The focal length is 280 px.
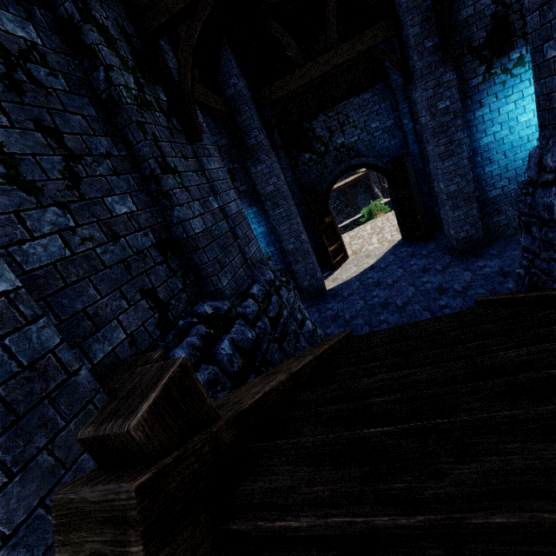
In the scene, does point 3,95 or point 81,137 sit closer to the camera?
point 3,95

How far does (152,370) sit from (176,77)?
4.55 meters

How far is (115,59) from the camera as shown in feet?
9.48

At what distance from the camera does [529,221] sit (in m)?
4.03

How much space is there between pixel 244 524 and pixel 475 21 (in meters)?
10.7

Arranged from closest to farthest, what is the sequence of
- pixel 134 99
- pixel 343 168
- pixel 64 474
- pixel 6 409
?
pixel 6 409 < pixel 64 474 < pixel 134 99 < pixel 343 168

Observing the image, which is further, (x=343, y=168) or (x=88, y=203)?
(x=343, y=168)

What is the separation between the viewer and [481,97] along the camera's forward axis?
24.6ft

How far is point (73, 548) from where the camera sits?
0.87 metres

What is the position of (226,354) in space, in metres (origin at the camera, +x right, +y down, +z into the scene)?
(-0.52, 0.77, 2.80)

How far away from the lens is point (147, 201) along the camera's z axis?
123 inches

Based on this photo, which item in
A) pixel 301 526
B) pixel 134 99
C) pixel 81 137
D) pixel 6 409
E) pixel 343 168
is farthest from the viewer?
pixel 343 168

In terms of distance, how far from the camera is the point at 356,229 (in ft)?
55.5

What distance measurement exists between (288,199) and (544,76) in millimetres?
6482

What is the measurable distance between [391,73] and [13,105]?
37.0ft

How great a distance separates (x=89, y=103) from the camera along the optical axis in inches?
109

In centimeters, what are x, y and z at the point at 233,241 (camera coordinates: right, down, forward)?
(-68, -55, 420)

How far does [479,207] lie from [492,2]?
4.97 m

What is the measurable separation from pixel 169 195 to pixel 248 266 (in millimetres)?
1741

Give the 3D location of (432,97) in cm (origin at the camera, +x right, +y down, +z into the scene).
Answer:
(414, -484, 746)

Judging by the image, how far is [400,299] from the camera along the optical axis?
8023mm

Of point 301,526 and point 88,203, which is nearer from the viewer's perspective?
point 301,526

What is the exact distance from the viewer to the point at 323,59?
26.4ft
